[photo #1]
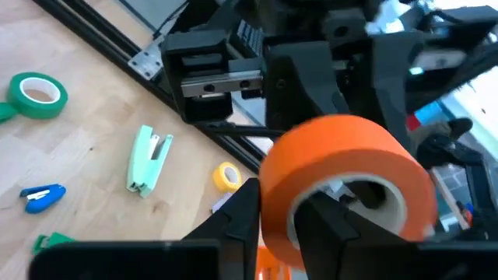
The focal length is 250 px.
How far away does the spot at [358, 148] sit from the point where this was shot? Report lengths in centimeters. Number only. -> 7.9
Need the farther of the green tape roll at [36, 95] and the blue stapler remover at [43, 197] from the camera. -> green tape roll
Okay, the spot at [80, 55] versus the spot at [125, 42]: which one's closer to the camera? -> spot at [80, 55]
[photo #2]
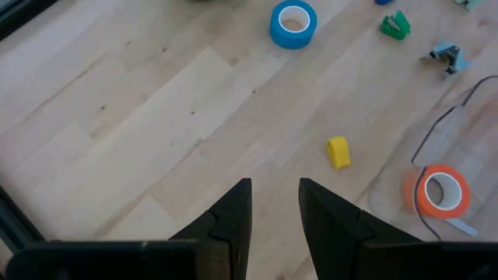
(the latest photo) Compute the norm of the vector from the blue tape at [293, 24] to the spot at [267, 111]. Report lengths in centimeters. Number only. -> 13.3
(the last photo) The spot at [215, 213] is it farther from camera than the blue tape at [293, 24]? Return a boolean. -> false
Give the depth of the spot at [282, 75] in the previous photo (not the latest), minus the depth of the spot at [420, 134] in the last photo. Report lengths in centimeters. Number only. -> -20.3
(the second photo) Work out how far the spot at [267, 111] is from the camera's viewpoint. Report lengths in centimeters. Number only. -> 33.2
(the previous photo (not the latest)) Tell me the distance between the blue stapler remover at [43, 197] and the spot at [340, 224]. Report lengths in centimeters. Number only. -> 34.6
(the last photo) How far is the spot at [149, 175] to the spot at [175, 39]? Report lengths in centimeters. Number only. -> 19.2
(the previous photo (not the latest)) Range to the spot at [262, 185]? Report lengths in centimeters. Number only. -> 9.4
